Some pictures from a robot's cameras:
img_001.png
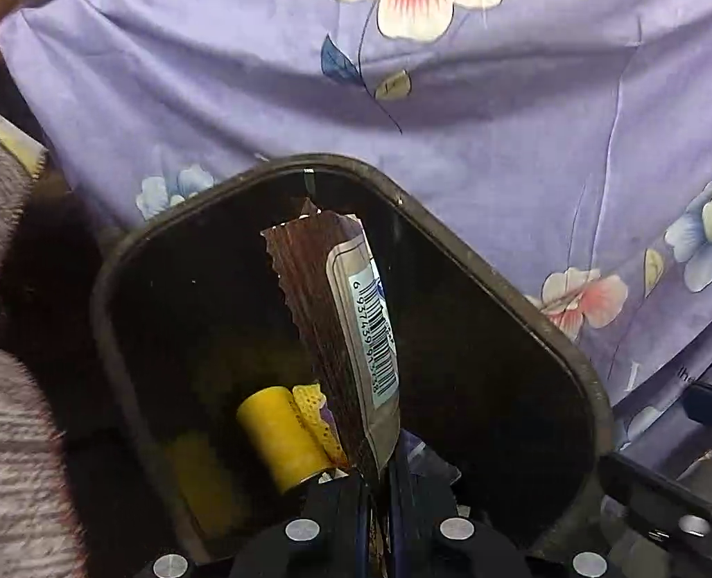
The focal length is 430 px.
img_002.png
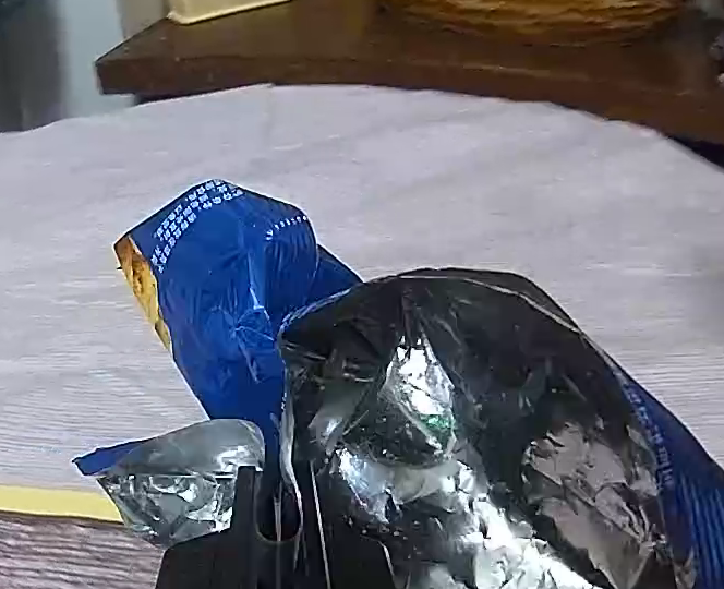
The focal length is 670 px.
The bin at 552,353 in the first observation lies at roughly 20.3 cm from the camera.
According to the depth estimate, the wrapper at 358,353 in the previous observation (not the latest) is 8.7 cm from the camera.
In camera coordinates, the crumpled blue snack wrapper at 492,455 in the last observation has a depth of 10.7 cm.
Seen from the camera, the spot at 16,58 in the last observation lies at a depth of 66.0 cm.
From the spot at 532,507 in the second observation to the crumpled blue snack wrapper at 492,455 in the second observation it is 1.1 cm.
